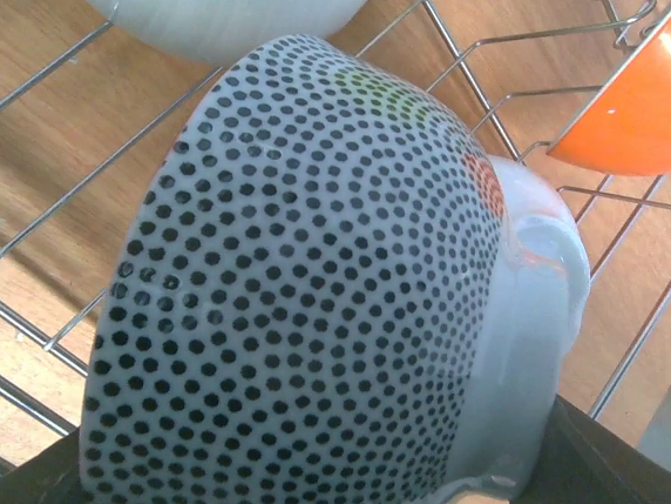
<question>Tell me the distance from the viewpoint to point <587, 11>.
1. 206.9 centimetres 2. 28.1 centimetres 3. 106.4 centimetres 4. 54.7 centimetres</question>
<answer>2</answer>
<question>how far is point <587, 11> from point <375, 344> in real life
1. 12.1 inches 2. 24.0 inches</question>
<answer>1</answer>
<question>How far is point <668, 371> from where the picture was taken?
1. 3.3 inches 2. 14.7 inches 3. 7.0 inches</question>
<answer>2</answer>
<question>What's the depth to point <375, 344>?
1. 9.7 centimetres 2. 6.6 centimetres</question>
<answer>2</answer>
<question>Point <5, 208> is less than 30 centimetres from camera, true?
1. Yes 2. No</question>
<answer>1</answer>
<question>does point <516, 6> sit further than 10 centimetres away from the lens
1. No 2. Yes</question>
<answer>2</answer>
